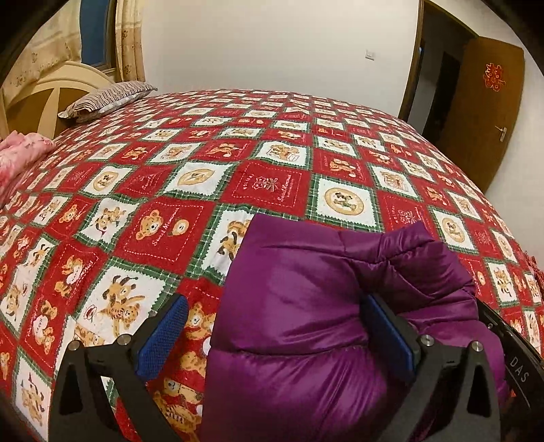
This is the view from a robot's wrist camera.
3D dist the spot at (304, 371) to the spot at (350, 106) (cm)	105.2
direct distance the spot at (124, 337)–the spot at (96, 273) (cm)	14.5
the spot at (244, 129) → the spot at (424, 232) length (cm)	40.1
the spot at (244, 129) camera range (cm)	39.7
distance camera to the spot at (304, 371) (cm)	6.9
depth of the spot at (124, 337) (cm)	6.1
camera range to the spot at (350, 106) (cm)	81.0
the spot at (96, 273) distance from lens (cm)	14.9
